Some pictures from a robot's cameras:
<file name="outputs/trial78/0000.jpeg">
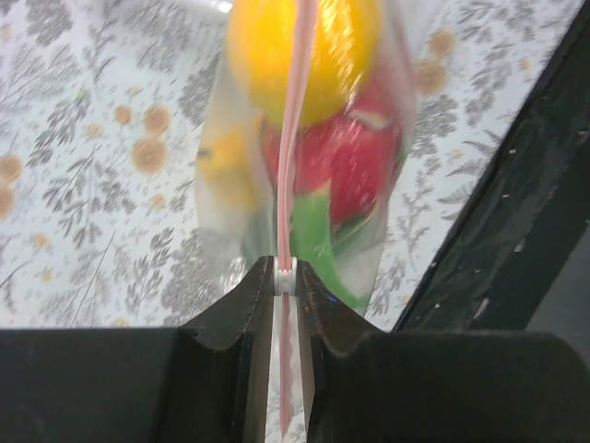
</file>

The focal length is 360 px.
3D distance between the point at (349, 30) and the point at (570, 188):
39.2 cm
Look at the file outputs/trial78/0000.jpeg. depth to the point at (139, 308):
40.5 cm
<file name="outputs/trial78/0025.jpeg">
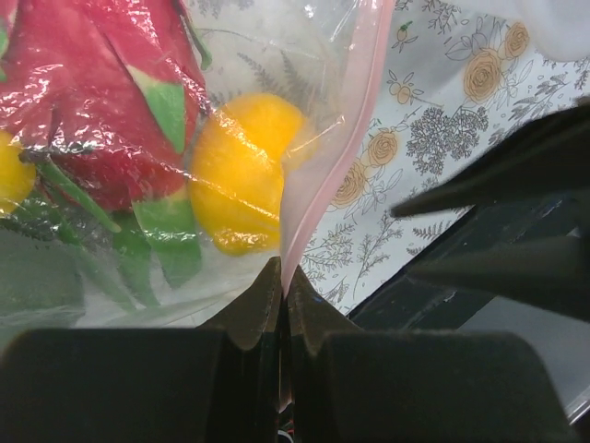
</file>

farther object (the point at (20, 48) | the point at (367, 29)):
the point at (367, 29)
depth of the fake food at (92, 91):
20.2 cm
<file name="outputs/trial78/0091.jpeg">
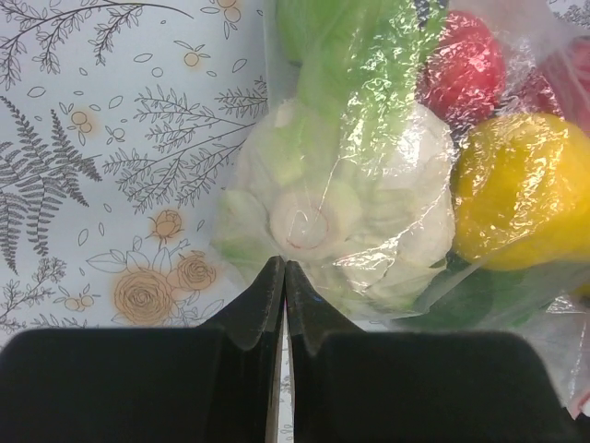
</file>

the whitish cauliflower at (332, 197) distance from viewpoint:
15.8 cm
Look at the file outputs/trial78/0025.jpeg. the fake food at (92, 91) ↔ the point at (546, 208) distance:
43.6 cm
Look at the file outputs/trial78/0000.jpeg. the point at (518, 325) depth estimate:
40.5 cm
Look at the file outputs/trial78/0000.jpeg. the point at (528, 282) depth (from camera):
40.4 cm
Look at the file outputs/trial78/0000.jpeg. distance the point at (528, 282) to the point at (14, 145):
60.2 cm
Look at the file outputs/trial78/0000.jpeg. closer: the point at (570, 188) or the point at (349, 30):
the point at (349, 30)
